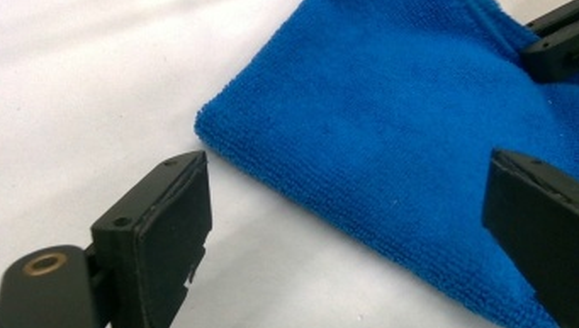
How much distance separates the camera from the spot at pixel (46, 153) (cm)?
14.4
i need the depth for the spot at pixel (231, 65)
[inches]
6.9
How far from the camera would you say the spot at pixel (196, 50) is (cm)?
17.6
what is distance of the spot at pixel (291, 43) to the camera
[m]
0.167
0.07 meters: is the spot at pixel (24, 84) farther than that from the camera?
Yes
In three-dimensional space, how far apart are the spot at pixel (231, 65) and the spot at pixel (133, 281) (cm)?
12.7
